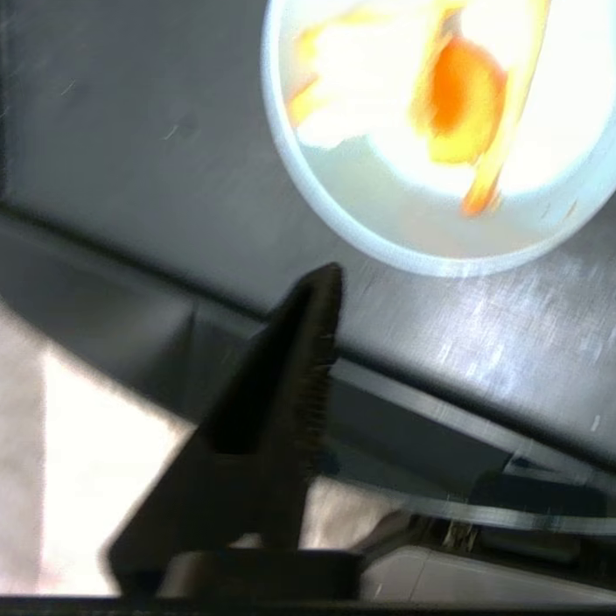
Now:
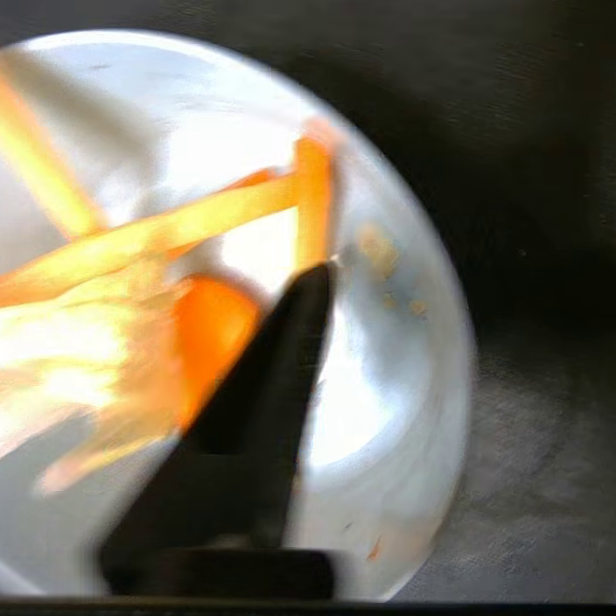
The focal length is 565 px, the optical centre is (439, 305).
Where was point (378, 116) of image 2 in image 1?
out of view
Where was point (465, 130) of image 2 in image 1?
out of view
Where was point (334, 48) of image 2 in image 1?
out of view
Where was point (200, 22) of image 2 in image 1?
out of view
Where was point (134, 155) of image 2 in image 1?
out of view
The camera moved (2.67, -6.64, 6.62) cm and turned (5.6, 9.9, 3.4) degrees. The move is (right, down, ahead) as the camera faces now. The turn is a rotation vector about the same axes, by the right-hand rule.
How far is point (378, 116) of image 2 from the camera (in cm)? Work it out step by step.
In image 1: out of view, so can't triangulate
Depth by eye ~ 12.8 cm
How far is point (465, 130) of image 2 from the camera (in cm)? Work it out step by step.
In image 1: out of view, so can't triangulate
Depth by eye ~ 12.6 cm
